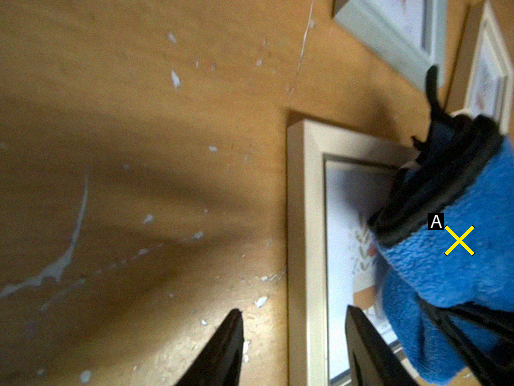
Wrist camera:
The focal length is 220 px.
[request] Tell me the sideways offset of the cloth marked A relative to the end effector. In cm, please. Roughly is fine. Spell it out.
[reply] Nine centimetres right
